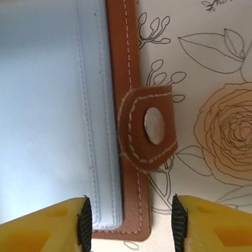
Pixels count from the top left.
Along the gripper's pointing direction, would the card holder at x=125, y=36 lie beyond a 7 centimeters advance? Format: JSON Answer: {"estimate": false}
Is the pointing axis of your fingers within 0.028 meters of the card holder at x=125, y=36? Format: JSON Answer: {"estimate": false}
